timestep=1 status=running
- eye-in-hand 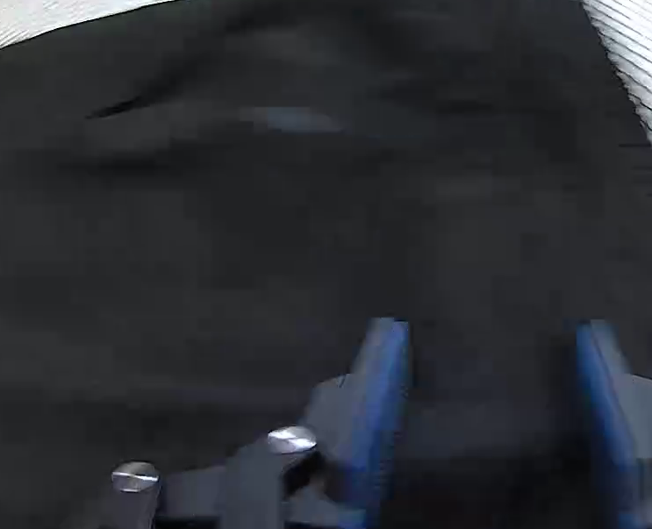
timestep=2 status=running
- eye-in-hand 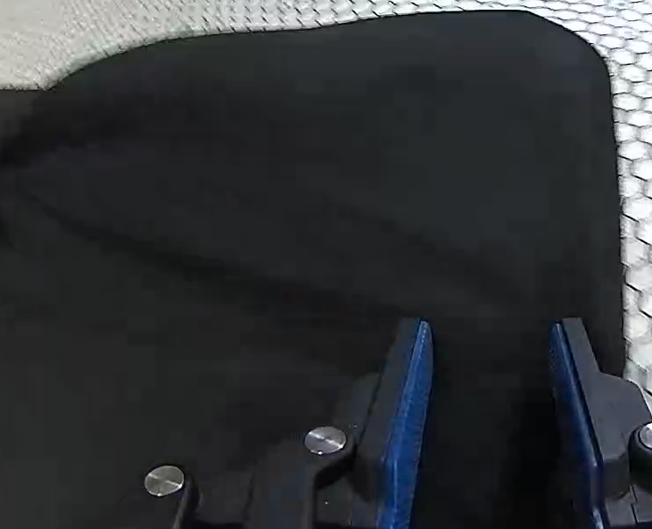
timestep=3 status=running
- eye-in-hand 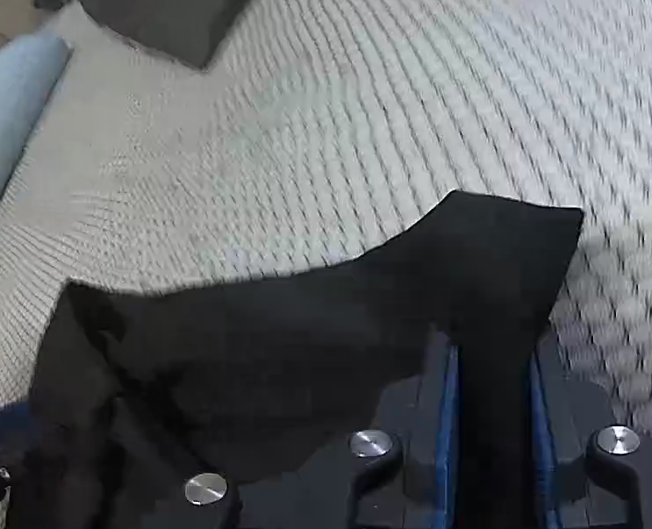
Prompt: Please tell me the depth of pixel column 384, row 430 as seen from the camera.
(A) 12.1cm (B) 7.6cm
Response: B

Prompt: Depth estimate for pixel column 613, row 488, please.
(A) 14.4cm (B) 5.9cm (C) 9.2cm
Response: B

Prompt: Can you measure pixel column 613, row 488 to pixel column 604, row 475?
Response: 0.2cm

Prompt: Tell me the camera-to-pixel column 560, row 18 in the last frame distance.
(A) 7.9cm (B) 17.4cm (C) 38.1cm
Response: B

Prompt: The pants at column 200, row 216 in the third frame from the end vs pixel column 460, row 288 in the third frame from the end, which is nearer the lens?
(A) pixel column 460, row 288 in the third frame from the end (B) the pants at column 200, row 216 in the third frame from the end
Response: A

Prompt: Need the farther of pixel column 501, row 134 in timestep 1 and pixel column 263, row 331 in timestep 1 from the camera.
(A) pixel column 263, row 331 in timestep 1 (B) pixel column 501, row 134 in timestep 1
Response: B

